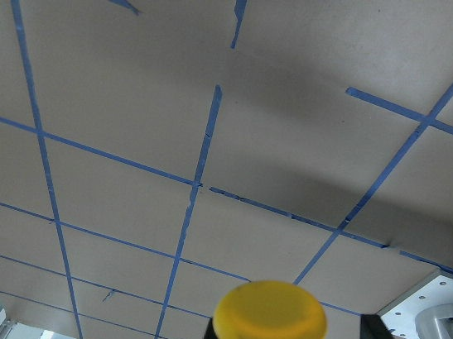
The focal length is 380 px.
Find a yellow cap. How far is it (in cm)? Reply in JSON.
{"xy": [269, 322], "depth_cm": 13.4}
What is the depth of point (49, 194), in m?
0.677
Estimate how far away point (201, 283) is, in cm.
83.6
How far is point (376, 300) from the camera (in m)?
0.773
